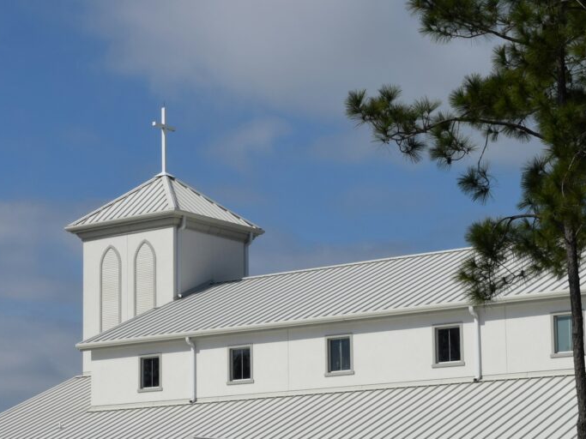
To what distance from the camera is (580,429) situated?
21645 millimetres

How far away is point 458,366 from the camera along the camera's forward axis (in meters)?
37.1

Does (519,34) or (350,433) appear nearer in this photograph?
(519,34)

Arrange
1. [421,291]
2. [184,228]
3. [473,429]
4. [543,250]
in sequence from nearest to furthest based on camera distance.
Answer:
[543,250], [473,429], [421,291], [184,228]

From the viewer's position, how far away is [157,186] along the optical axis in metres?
49.9

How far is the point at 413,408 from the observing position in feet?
119

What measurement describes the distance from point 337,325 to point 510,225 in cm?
1751

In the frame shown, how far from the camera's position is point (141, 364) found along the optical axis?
43829 mm

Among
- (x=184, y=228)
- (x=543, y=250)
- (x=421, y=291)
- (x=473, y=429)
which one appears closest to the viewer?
(x=543, y=250)

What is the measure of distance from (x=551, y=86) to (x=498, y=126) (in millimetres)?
1104

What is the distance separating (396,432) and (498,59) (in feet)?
47.0

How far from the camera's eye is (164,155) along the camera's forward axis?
5130 cm

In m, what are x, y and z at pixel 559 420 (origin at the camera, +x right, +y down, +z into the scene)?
(6.18, 4.66, 32.00)

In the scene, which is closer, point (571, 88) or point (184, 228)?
point (571, 88)

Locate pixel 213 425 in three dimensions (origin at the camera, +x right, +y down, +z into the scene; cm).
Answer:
(-227, 587, 3943)

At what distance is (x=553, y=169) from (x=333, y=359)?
757 inches

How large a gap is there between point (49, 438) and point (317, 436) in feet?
35.7

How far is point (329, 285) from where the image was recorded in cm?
4308

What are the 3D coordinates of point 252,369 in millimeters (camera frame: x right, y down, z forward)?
(-1202, 4461, 41263)

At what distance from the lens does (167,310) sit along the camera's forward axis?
46.1m

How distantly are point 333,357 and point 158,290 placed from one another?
10044mm

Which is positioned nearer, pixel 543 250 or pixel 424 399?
pixel 543 250

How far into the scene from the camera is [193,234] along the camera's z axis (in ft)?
159
